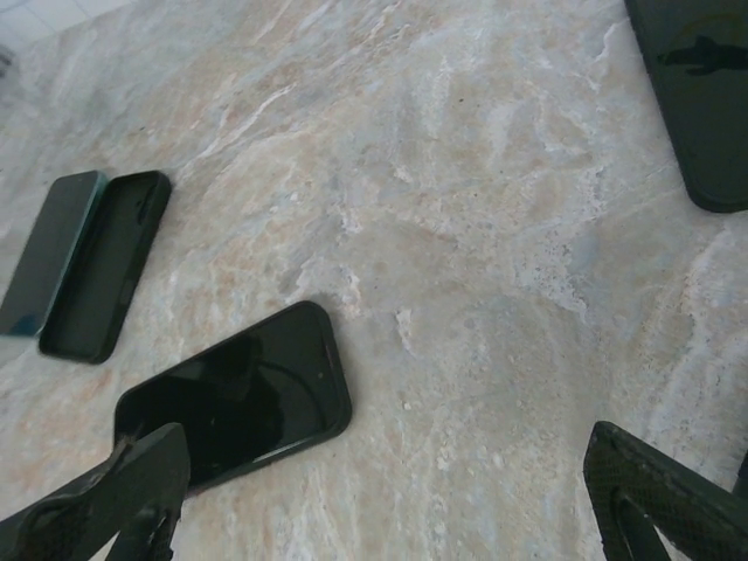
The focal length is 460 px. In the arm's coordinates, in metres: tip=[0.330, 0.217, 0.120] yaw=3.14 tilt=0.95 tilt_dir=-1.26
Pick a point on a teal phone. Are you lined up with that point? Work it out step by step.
Teal phone: pixel (47, 253)
Going straight down, the gripper lands at: (494, 469)
Error right in the picture ≈ -0.341 m
Error up in the picture ≈ 0.168 m
Picture right, in the arm's axes = (cos(yaw), sin(yaw)) = (cos(3.14), sin(3.14)) = (-1.000, 0.002)
Picture up, in the arm's axes = (-sin(yaw), cos(yaw)) = (-0.002, -1.000)
Move = error right × picture right + error up × picture up = -0.341 × (-1.000, 0.002) + 0.168 × (-0.002, -1.000) = (0.341, -0.169) m
Goal = tip + move = (0.330, 0.217) + (0.341, -0.169) = (0.671, 0.048) m
Distance to move = √(0.341² + (-0.169)²) = 0.381 m
Lined up (within 0.02 m)? 0.381 ≥ 0.02, so no
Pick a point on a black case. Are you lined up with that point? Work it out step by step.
Black case: pixel (106, 262)
Going straight down, the gripper lands at: (494, 469)
Error right in the picture ≈ -0.270 m
Error up in the picture ≈ 0.148 m
Picture right, in the arm's axes = (cos(yaw), sin(yaw)) = (cos(3.14), sin(3.14)) = (-1.000, 0.002)
Picture up, in the arm's axes = (-sin(yaw), cos(yaw)) = (-0.002, -1.000)
Move = error right × picture right + error up × picture up = -0.270 × (-1.000, 0.002) + 0.148 × (-0.002, -1.000) = (0.270, -0.149) m
Goal = tip + move = (0.330, 0.217) + (0.270, -0.149) = (0.600, 0.068) m
Distance to move = √(0.270² + (-0.149)²) = 0.308 m
Lined up (within 0.02 m)? 0.308 ≥ 0.02, so no
